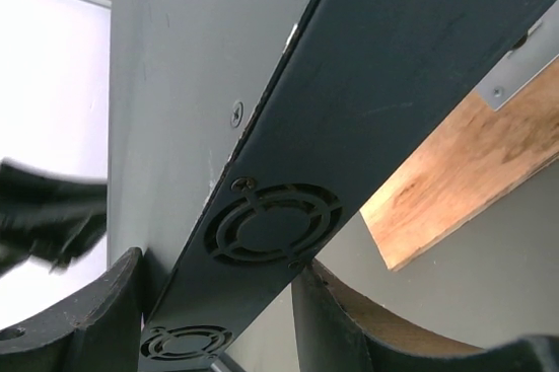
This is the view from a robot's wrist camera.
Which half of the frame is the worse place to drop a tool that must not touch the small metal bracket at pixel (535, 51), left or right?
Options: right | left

right

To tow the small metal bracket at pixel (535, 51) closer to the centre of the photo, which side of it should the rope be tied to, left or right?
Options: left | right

left

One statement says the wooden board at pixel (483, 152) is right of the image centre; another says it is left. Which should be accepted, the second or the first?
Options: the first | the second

the first

